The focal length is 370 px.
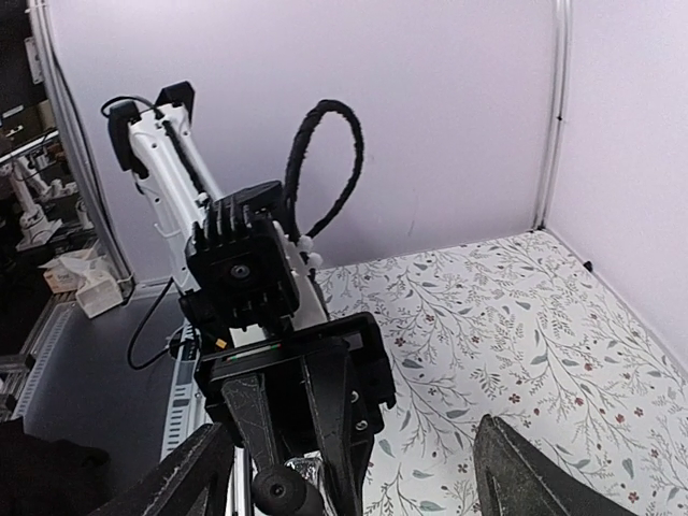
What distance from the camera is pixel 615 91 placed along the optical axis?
0.521 m

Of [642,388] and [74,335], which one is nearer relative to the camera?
[642,388]

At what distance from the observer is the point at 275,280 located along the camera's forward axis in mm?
140

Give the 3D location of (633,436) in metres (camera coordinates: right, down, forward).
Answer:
(0.414, 0.259, 0.367)

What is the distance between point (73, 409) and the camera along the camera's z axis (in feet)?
1.581

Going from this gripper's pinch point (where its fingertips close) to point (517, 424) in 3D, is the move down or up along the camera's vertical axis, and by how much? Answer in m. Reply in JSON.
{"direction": "down", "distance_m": 0.180}

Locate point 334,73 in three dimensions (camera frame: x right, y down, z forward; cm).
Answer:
(-1.9, -33.2, 61.1)

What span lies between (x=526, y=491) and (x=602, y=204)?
780 millimetres

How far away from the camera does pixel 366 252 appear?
836 millimetres

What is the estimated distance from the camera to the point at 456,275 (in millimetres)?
711

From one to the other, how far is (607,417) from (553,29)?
2.482 ft

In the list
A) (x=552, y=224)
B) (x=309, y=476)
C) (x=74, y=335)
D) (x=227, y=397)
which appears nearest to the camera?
(x=309, y=476)

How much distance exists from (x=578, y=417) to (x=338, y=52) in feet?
2.339

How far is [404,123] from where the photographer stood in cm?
68.5

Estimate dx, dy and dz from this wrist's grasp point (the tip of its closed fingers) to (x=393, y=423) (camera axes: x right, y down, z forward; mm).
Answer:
(65, 175, 370)

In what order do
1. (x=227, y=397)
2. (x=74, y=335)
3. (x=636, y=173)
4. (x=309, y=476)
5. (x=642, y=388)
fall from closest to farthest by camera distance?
1. (x=309, y=476)
2. (x=227, y=397)
3. (x=642, y=388)
4. (x=636, y=173)
5. (x=74, y=335)

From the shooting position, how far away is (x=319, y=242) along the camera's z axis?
2.628ft

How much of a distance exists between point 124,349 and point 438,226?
0.724m

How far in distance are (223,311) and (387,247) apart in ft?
2.333

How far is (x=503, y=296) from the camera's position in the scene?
646mm

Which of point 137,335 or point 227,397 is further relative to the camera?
point 137,335

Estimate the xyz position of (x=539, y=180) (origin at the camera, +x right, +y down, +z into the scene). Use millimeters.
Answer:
(479, -189, 809)

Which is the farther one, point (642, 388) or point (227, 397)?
point (642, 388)

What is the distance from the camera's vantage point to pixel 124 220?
0.681 m

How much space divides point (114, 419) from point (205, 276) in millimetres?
536

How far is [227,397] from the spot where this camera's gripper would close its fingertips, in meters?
0.081

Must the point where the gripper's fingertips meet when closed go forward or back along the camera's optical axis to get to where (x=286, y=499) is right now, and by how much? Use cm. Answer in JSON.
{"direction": "back", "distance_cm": 1.8}
